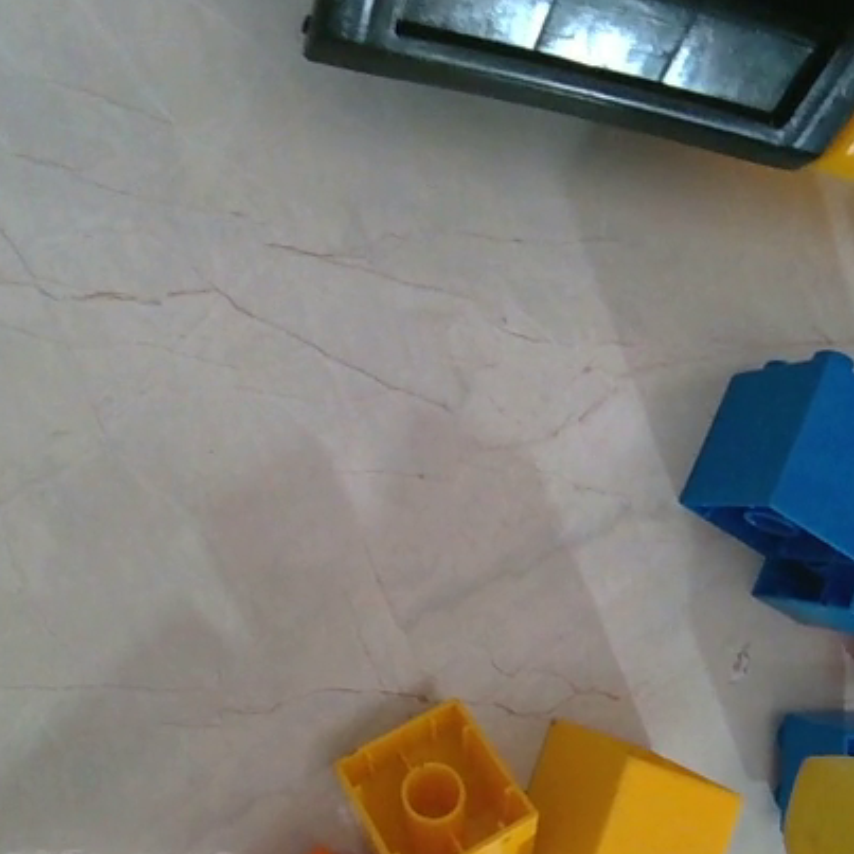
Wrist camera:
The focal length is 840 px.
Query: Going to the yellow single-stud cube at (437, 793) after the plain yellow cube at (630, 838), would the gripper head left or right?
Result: left
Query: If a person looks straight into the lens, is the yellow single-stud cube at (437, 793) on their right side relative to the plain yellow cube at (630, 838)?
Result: yes
